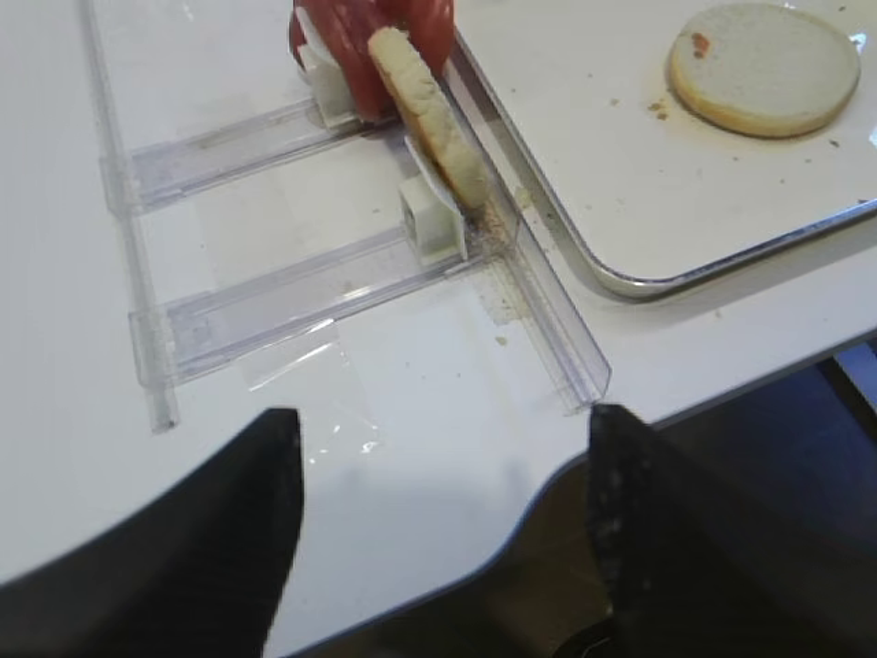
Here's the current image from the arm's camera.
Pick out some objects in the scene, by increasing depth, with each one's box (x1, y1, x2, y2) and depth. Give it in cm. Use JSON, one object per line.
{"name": "bread slice", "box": [369, 27, 488, 211], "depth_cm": 26.1}
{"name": "white plastic holder", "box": [399, 136, 469, 266], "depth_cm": 28.9}
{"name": "metal tray", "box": [458, 0, 877, 297], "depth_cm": 32.4}
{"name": "bread slice", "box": [669, 3, 861, 138], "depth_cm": 34.0}
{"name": "white plastic holder", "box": [296, 8, 359, 129], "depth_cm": 34.2}

